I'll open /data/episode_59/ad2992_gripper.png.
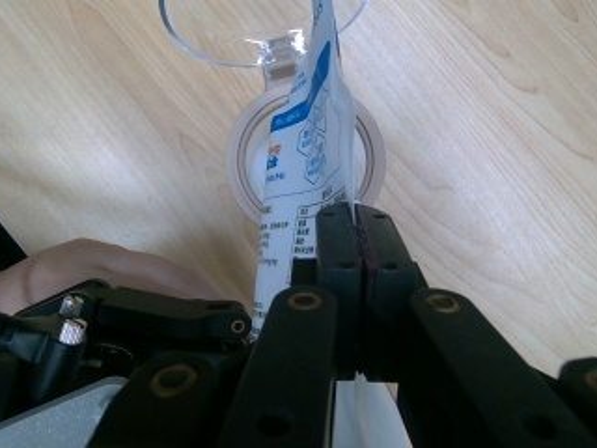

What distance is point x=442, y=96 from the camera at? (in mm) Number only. 290
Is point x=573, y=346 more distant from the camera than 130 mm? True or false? true
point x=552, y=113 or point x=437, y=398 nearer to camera point x=437, y=398
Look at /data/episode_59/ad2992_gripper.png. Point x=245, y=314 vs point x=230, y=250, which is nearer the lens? point x=245, y=314
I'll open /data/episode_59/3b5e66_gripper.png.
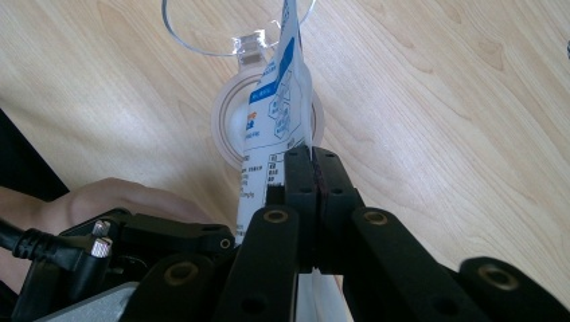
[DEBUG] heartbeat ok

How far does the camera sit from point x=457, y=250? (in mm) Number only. 304
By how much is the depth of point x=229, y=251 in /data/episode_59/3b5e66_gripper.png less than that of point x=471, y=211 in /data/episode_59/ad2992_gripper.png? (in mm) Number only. 135
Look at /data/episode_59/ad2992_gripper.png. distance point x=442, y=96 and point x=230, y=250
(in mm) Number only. 191
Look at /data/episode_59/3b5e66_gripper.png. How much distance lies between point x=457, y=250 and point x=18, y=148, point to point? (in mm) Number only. 459
